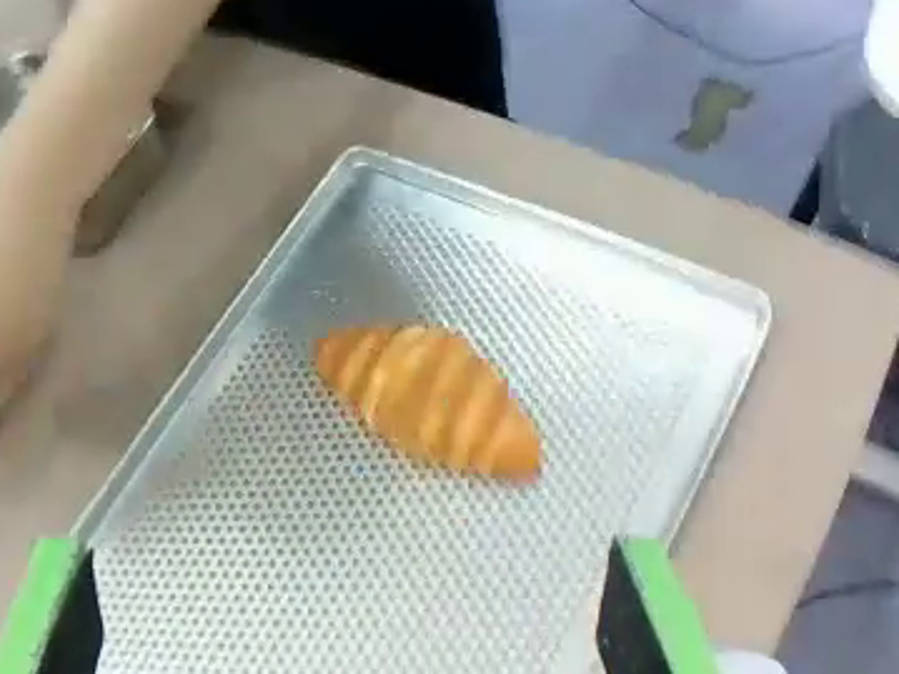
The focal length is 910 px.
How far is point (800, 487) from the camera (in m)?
0.450
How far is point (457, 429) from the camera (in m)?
0.479
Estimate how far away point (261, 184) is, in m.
0.644
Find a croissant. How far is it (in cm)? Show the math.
Location: (429, 394)
Opposite edges: (357, 326), (513, 482)
Apparent span = √((513 − 357)² + (482 − 326)²) = 221 px
Real span ≈ 12.7 cm
Distance from the camera = focal length × real span / apparent span = 910 × 12.7 / 221 = 52.3 cm
